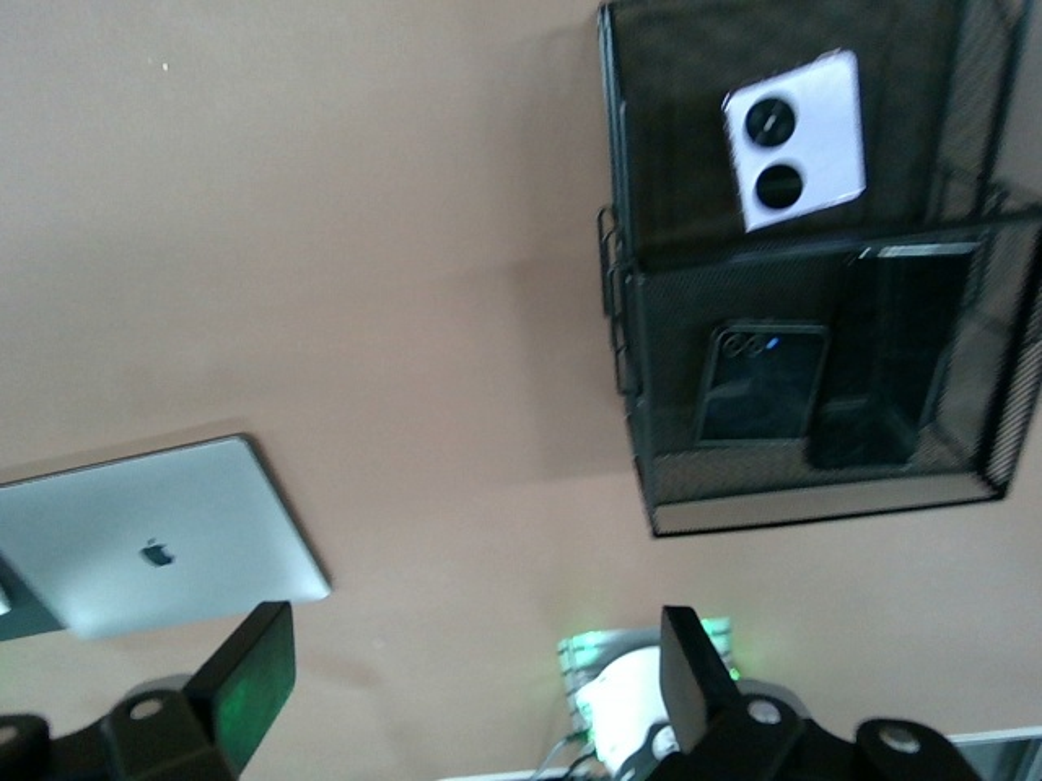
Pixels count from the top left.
- Which side of the phone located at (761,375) needs a block so the silver laptop can't slide sideways into it, right or left, from the camera's view?
- Left
- Would the silver laptop be on the left or right hand side of a person looking over the camera's shoulder?
- Left
- Swinging the camera left or right would put the phone closer to the centre of view. Which is it?
- Right
- If pixel rows were numbered from the bottom of the photo upward, which of the phone or the silver laptop would sit on a higher-numbered row?
- The phone
